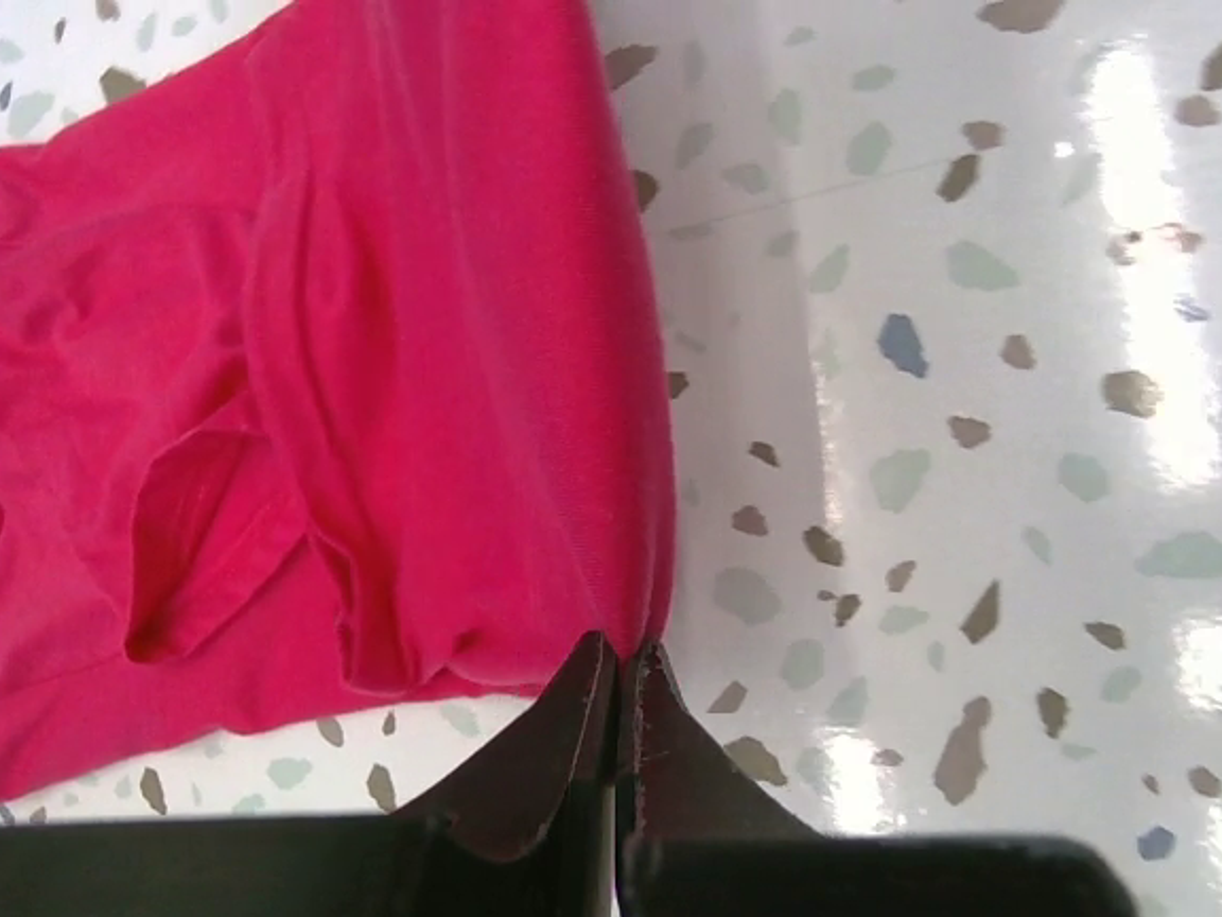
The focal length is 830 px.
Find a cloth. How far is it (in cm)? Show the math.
Position in the image: (323, 408)
Endpoints: (224, 51), (344, 711)
Apparent size = sqrt((344 - 224)^2 + (711 - 51)^2) = 671 px
True size ≈ 23.7 cm
Distance from the camera = focal length * true size / apparent size = 830 * 23.7 / 671 = 29.3 cm
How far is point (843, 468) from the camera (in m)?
0.24
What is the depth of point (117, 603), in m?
0.30
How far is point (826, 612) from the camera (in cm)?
24.1
